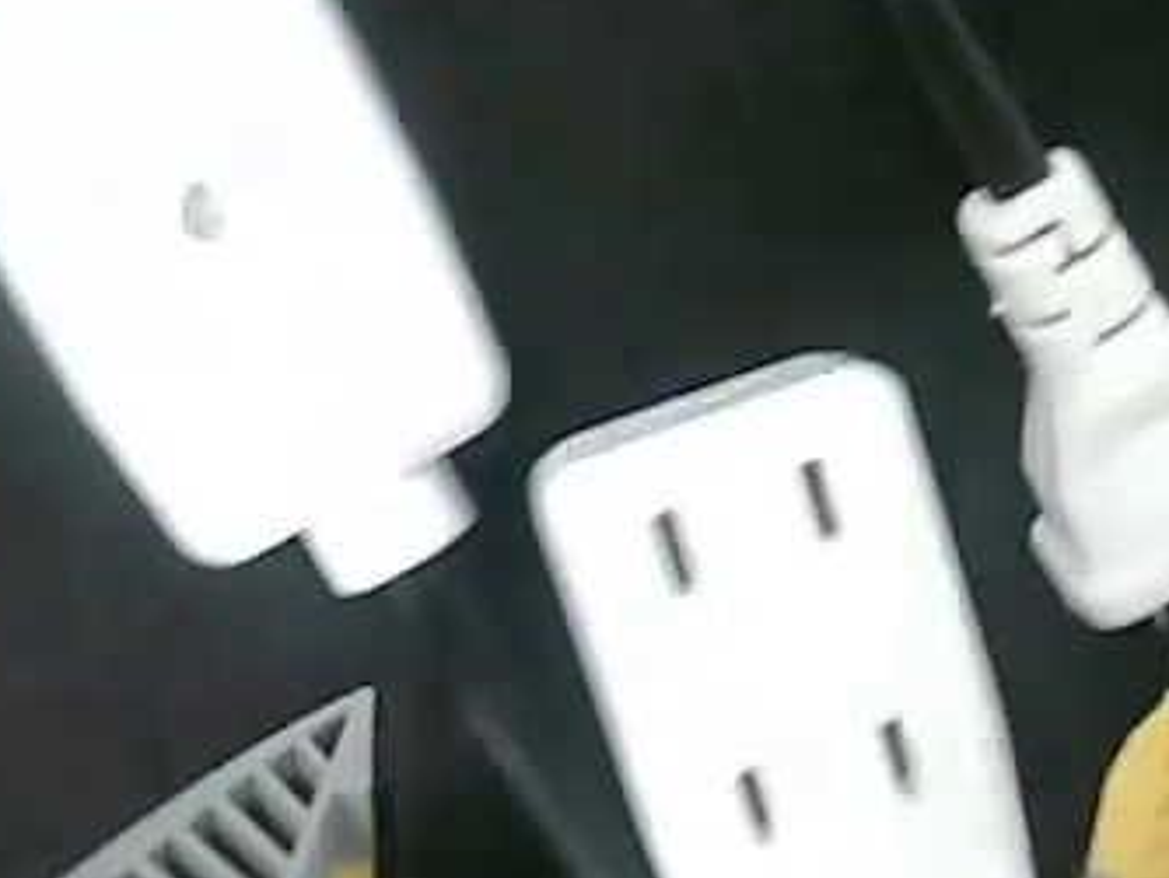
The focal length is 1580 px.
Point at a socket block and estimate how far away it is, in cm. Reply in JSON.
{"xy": [792, 690], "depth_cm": 11.4}
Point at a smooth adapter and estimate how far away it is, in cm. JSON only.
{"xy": [180, 201], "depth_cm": 10.8}
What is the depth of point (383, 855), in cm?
12.1
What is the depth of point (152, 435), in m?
0.111
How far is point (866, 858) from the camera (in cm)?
11.6
